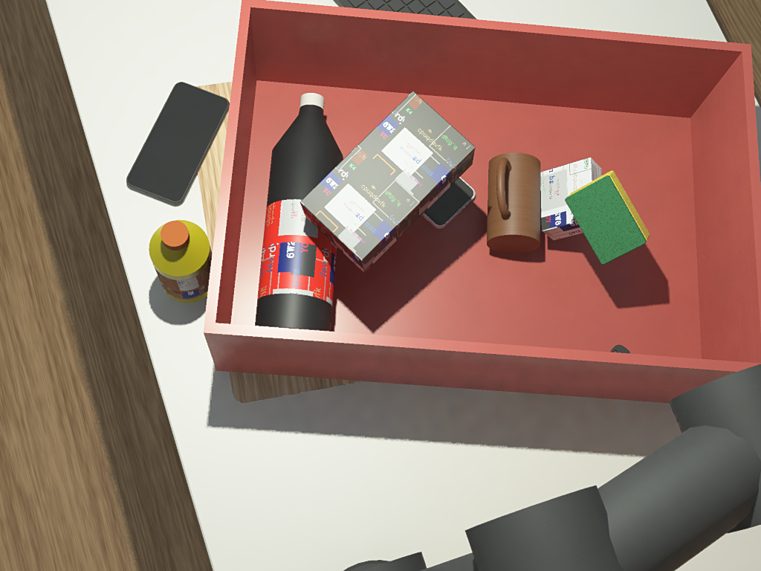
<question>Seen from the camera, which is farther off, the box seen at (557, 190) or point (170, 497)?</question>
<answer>point (170, 497)</answer>
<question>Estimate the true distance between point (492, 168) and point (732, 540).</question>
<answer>0.53 m</answer>
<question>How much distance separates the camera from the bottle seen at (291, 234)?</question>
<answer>1.16 m</answer>
